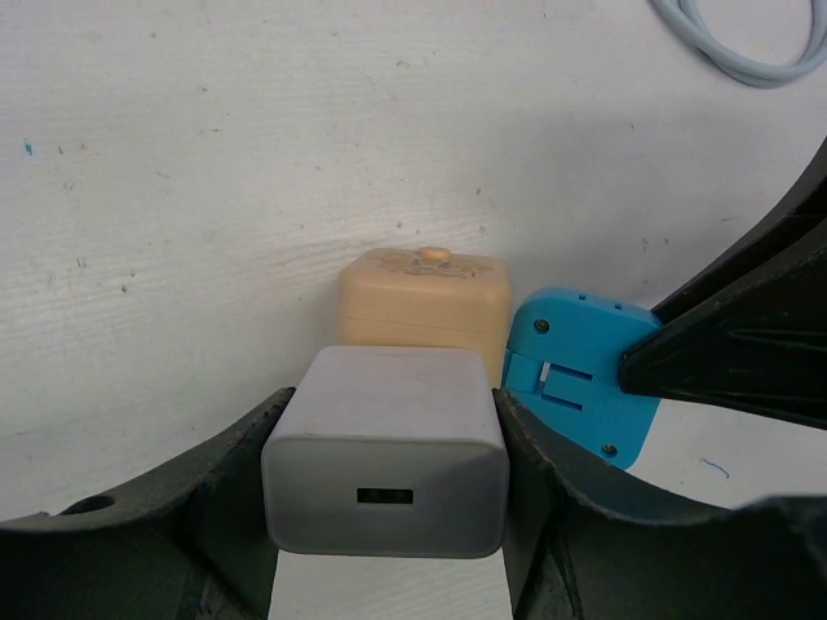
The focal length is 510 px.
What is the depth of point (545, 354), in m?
0.184
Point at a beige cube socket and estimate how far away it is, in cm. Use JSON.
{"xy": [427, 296], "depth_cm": 15.5}
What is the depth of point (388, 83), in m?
0.235
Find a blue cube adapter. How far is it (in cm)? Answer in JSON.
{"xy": [570, 339], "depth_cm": 18.1}
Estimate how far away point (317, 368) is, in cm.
14.0
